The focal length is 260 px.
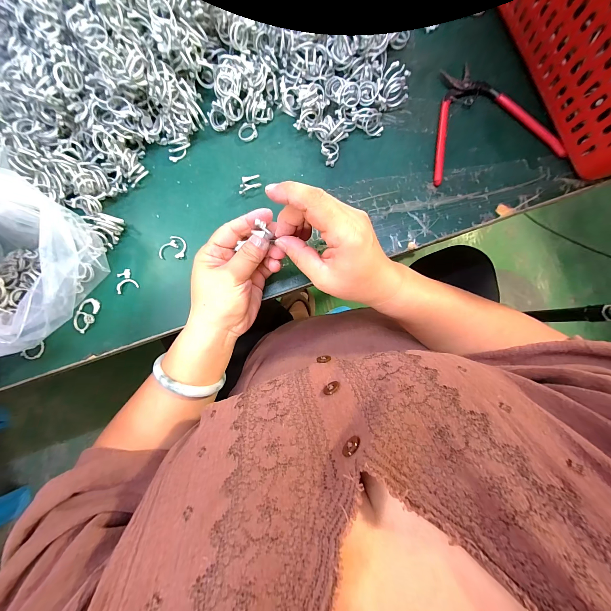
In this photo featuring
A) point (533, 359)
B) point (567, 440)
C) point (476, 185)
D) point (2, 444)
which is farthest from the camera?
point (2, 444)

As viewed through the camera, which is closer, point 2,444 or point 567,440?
point 567,440

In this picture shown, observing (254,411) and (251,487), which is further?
(254,411)

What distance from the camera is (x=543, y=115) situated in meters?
0.298

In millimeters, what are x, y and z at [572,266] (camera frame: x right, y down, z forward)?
(1053, -152, 1021)

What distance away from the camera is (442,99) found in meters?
0.303

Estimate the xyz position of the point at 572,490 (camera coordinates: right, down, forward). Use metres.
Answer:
(0.121, 0.084, 0.117)

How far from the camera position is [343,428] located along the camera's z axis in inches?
6.40

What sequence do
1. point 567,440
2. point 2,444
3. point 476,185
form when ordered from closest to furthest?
point 567,440
point 476,185
point 2,444

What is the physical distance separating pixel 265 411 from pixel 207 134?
1.063 ft

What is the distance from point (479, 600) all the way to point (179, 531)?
0.141 m

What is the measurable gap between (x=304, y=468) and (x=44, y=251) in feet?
0.958

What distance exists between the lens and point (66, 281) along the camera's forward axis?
256 millimetres

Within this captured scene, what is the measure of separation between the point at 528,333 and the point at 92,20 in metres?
0.511

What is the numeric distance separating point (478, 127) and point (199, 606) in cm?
46.4

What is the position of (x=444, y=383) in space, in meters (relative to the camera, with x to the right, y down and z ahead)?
(0.089, 0.050, 0.166)

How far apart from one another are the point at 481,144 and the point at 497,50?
114 mm

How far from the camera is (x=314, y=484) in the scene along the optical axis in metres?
0.141

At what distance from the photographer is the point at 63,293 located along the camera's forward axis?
0.842ft

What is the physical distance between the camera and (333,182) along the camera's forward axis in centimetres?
30.2

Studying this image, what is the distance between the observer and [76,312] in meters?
0.289

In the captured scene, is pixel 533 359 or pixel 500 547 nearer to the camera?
pixel 500 547

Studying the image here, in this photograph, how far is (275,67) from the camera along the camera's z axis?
0.982 feet
